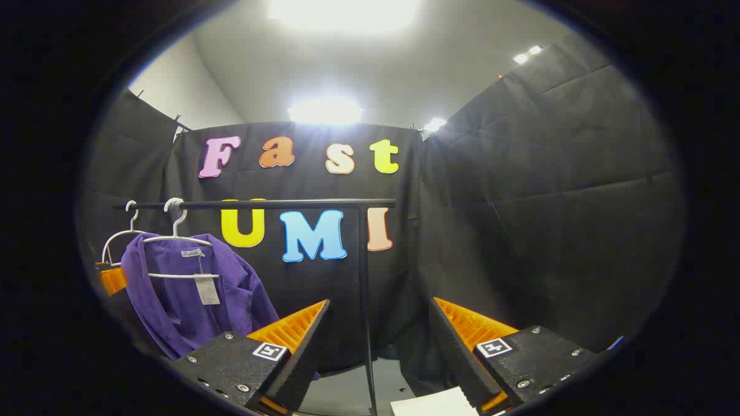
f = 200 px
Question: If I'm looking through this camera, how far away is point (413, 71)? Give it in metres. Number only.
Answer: 1.95

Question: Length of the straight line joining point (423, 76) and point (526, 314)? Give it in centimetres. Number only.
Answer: 296

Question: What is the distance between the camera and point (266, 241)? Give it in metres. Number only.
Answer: 1.04

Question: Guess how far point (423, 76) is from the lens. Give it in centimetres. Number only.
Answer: 204

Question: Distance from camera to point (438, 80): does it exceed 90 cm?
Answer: yep

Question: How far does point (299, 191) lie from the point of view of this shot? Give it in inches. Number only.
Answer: 46

